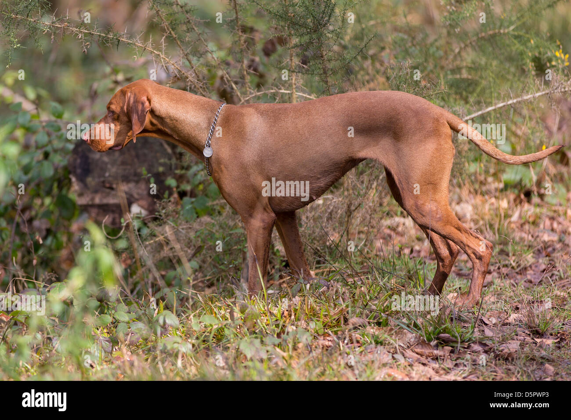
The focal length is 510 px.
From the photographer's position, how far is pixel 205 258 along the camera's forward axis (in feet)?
17.6

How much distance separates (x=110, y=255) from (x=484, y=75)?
5.38 m

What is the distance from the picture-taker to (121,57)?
1029 cm

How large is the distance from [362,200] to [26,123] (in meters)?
4.13

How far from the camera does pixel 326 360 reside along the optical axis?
3.10 meters

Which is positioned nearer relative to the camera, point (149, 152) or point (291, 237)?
point (291, 237)

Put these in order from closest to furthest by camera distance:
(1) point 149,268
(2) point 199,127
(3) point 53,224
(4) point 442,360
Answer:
(4) point 442,360 < (2) point 199,127 < (1) point 149,268 < (3) point 53,224

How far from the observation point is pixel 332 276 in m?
4.30

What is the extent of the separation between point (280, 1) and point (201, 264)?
2701mm

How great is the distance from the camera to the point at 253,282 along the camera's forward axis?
13.1 ft

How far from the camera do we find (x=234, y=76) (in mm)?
5531

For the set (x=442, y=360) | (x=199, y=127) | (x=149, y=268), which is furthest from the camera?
(x=149, y=268)

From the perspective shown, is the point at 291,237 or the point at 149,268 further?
the point at 149,268

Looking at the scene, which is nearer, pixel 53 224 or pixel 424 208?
pixel 424 208

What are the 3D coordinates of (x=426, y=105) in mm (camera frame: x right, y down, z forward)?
(1009, -748, 3660)

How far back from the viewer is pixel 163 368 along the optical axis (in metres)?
3.12

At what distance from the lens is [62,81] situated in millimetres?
11023

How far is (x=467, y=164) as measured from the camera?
5891mm

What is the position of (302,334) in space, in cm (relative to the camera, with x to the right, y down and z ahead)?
(11, 80, 326)

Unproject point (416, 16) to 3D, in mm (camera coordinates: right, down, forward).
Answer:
(1939, -2868, 7555)

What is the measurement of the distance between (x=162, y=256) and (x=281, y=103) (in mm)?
2321

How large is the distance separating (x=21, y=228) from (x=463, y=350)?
555 cm
